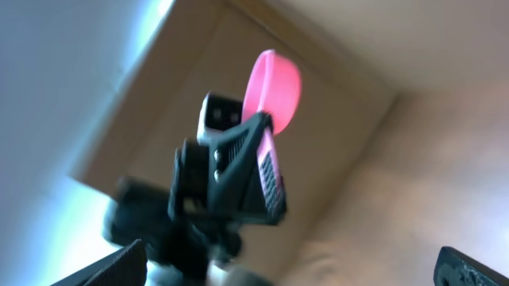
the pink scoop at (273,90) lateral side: left
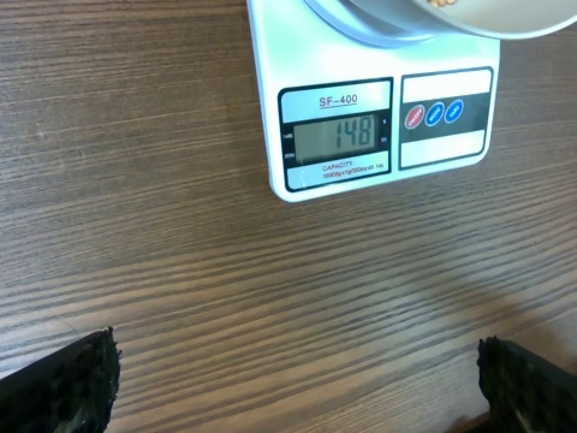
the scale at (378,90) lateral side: right
